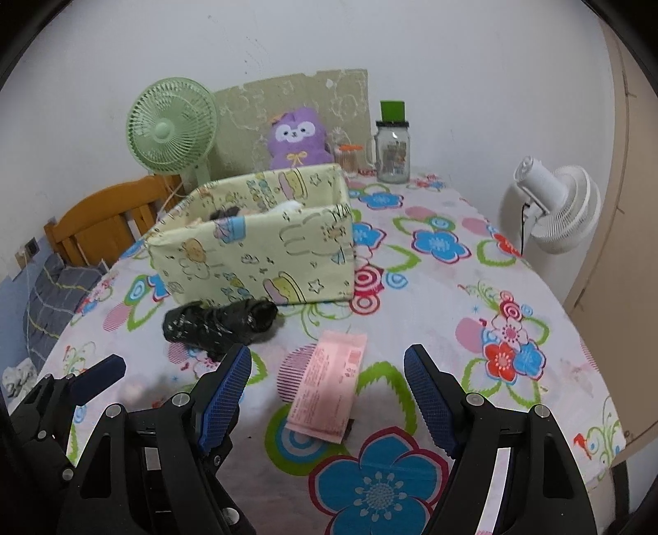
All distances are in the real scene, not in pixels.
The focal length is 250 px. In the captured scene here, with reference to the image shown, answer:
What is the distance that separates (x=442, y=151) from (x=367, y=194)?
1.075 feet

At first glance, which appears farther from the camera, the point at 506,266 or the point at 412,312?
the point at 506,266

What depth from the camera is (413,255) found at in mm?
297

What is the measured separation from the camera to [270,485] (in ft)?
0.39

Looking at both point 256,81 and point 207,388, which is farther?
point 256,81

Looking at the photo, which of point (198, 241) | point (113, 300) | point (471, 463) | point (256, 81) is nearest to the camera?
point (471, 463)

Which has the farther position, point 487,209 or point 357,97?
point 487,209

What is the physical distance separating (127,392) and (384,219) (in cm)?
40.5

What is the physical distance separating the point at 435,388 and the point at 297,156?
526mm

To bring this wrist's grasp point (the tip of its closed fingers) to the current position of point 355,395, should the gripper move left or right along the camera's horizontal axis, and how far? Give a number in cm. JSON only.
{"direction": "right", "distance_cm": 1.9}

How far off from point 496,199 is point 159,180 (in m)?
1.05

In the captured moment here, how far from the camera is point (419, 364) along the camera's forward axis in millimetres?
99

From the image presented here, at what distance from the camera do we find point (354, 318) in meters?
0.23

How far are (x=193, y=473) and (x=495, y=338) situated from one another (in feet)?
0.76

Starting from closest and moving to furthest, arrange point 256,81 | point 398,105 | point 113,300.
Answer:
1. point 113,300
2. point 398,105
3. point 256,81

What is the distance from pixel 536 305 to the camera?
207 millimetres

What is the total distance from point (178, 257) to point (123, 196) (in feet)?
2.42

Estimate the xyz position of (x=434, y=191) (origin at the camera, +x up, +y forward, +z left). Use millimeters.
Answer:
(189, 470, -224)

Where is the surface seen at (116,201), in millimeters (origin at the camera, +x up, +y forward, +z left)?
(282, 622, 735)

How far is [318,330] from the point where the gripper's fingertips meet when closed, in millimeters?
92

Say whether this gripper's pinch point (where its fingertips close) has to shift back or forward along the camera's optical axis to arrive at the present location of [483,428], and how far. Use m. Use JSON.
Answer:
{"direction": "back", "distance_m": 0.073}

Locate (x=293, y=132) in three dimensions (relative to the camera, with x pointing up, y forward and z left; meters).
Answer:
(0.334, 0.494, 0.075)

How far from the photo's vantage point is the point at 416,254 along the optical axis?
0.972 ft

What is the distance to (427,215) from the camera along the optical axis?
1.246 ft

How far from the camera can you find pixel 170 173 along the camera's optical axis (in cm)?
43.5

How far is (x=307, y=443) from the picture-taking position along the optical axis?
0.473ft

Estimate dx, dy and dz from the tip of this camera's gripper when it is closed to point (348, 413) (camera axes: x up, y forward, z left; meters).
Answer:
(-0.052, 0.025, -0.014)
